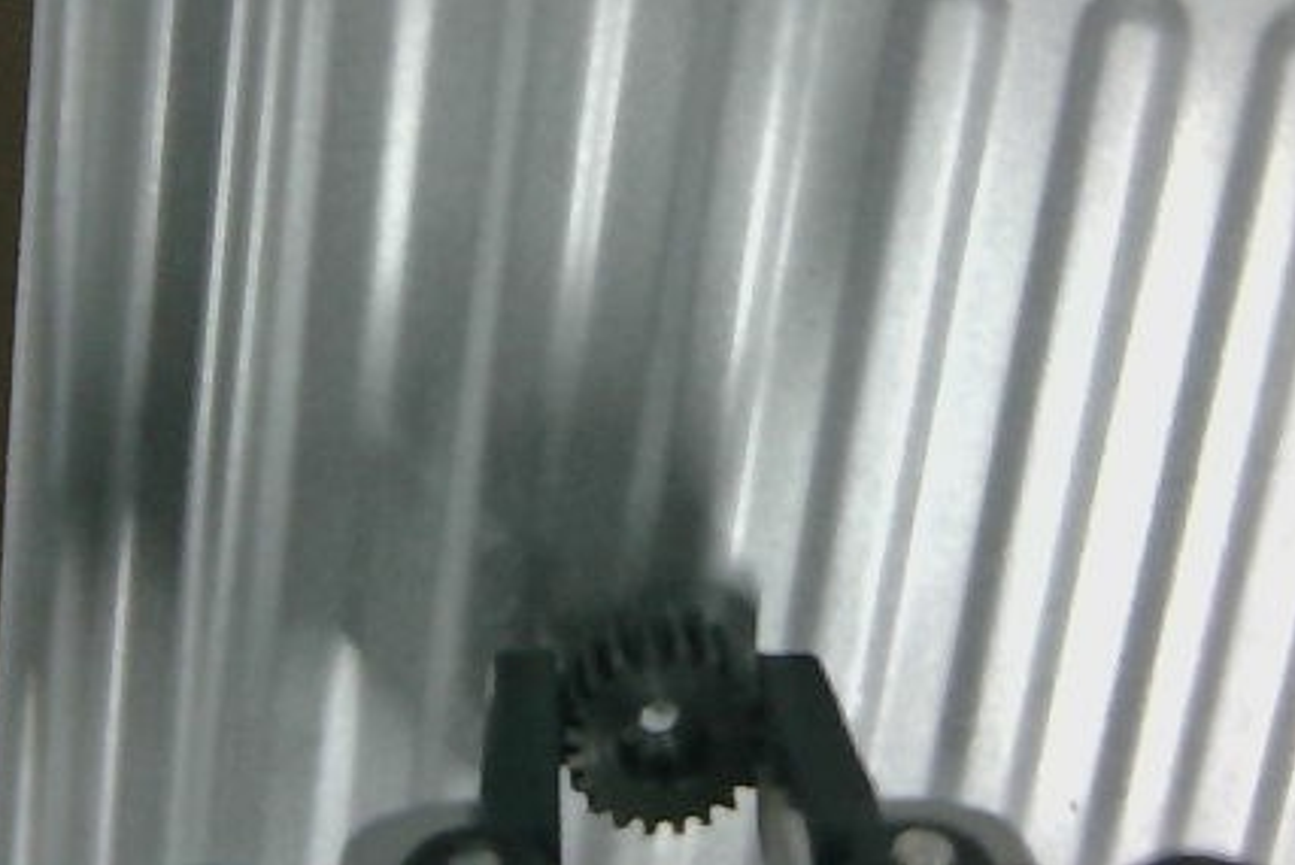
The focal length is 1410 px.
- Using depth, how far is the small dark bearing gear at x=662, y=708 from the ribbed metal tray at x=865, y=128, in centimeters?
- Approx. 6.4 cm
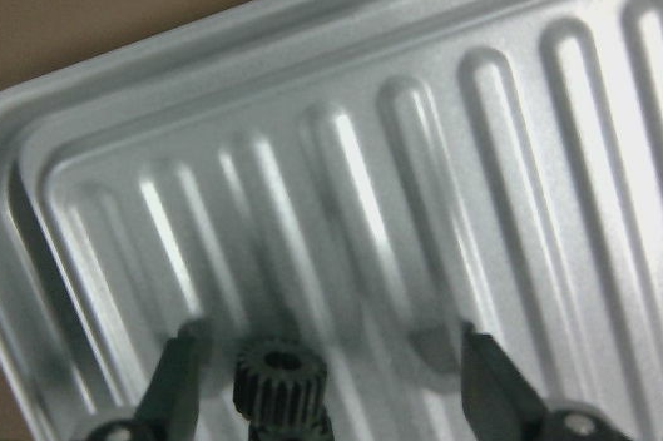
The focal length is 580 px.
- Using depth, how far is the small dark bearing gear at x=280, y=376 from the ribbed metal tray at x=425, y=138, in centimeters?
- Approx. 6.5 cm
